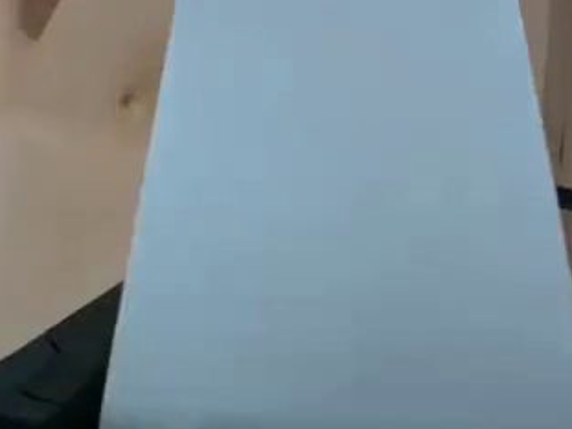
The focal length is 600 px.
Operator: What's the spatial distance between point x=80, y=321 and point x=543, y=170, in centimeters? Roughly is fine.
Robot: 7 centimeters
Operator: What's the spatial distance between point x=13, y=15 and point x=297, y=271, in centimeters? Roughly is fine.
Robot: 13 centimeters
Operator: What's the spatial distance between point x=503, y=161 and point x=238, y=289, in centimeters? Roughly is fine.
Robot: 4 centimeters
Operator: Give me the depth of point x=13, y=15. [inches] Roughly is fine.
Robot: 6 inches
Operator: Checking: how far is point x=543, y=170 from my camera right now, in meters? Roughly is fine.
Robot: 0.08 meters
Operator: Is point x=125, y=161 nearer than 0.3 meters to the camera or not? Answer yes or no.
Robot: Yes
